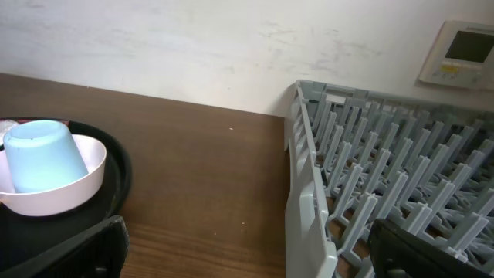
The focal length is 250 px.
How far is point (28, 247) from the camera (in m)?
0.254
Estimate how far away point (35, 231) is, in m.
0.269
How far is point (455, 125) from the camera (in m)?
0.532
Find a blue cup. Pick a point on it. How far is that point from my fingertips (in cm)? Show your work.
Where the fingertips would meet: at (244, 230), depth ≈ 9.5 cm
Blue cup: at (47, 166), depth ≈ 25.9 cm
Ahead = object depth - fingertip depth = 25.9 - 9.5 = 16.4 cm
Right of the fingertips ≈ -20.6 cm
Down from the fingertips ≈ -0.5 cm
Total distance = sqrt(ahead^2 + right^2 + down^2) = sqrt(16.4^2 + (-20.6)^2 + (-0.5)^2) = 26.3 cm
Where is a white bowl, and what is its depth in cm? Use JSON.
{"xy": [50, 201], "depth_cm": 26.2}
